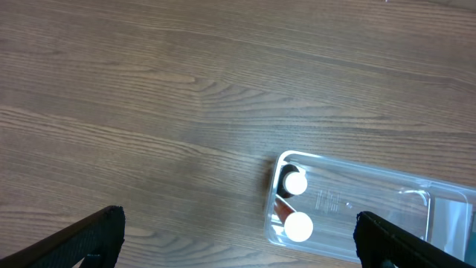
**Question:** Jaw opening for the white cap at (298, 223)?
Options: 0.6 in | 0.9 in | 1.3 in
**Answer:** 1.3 in

